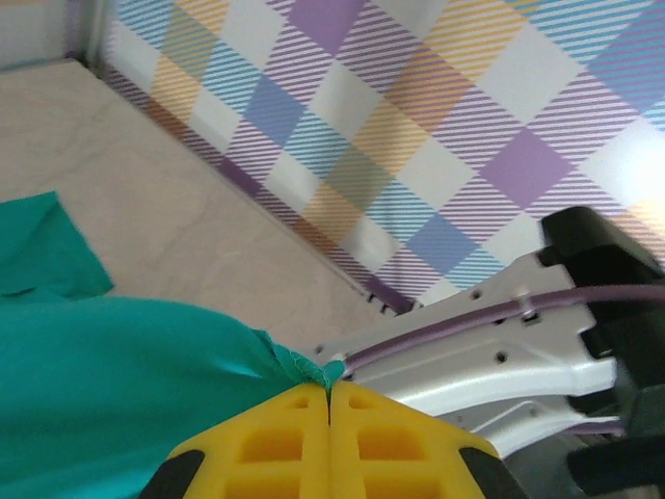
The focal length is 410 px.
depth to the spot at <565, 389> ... 18.3cm
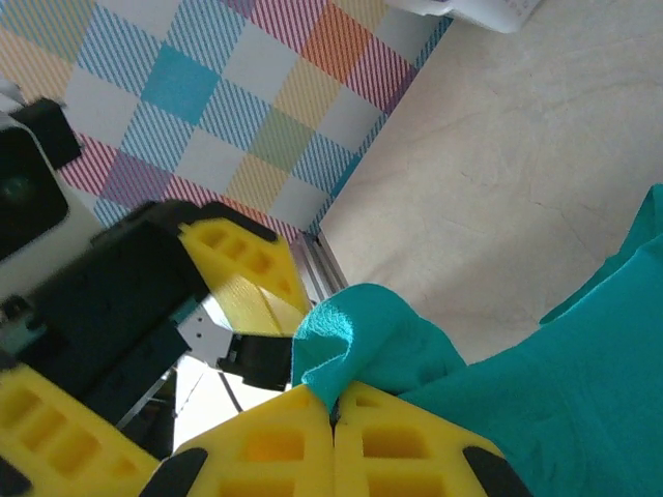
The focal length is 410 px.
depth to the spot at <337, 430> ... 6.8cm
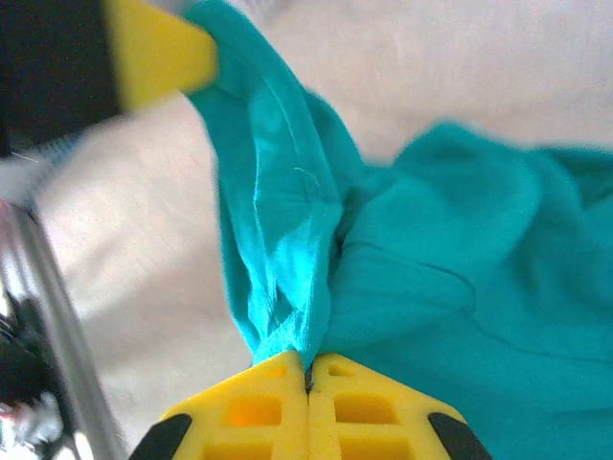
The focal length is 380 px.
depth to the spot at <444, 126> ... 25.3cm
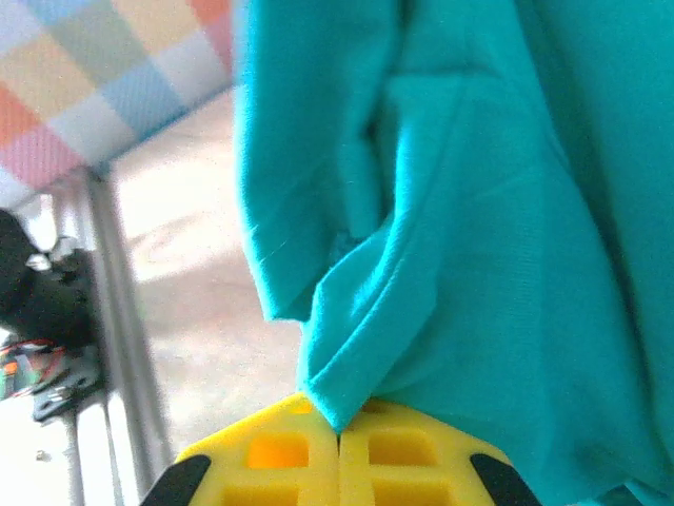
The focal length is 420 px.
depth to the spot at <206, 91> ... 65.0cm
